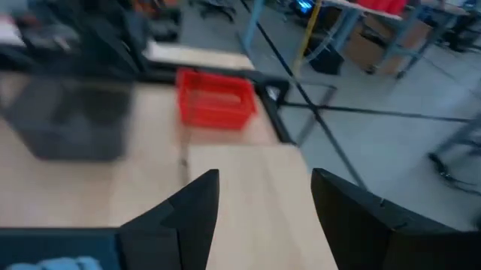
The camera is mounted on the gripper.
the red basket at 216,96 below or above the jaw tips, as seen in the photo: above
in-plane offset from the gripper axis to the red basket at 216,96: left by 7 centimetres and down by 5 centimetres
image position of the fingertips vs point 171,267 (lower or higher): higher
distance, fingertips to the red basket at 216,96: 44 centimetres
